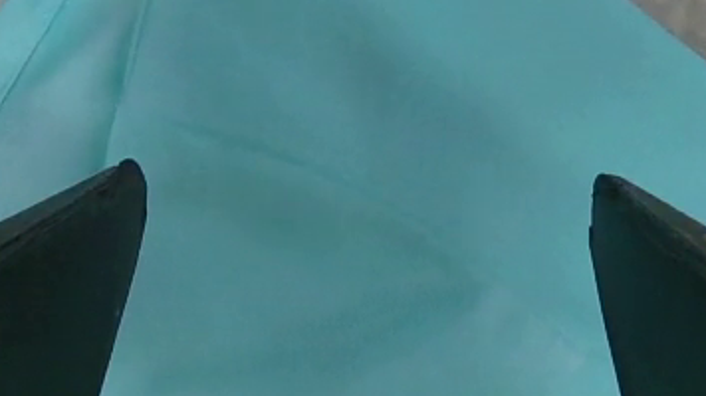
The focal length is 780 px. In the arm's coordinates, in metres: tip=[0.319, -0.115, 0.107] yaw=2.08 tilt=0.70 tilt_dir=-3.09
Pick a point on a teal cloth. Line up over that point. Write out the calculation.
Teal cloth: at (369, 90)
Where the gripper would land: (269, 77)
Gap right in the picture ≈ 0.031 m
Gap up in the picture ≈ -0.006 m
Picture right, in the arm's axes = (cos(yaw), sin(yaw)) = (cos(2.08), sin(2.08)) = (-0.487, 0.873)
Picture up, in the arm's axes = (-sin(yaw), cos(yaw)) = (-0.873, -0.487)
Move = gap right × picture right + gap up × picture up = 0.031 × (-0.487, 0.873) + (-0.006) × (-0.873, -0.487) = (-0.010, 0.030) m
Target = tip + move = (0.319, -0.115) + (-0.010, 0.030) = (0.309, -0.085) m
Length of the move = √((-0.010)² + 0.030²) = 0.032 m
Lined up already (within 0.02 m)? 0.032 ≥ 0.02, so no
